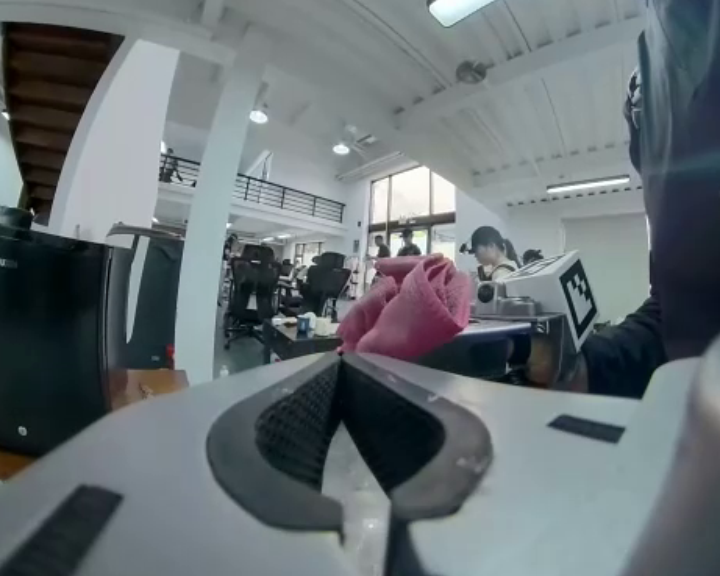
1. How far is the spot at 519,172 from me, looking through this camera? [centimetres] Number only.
280.9
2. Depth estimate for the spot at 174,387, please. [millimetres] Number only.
736
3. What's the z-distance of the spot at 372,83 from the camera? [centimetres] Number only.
159.2
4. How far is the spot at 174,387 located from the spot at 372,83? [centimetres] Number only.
249.6
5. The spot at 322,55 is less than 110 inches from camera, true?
yes
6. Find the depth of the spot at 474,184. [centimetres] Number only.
336.4
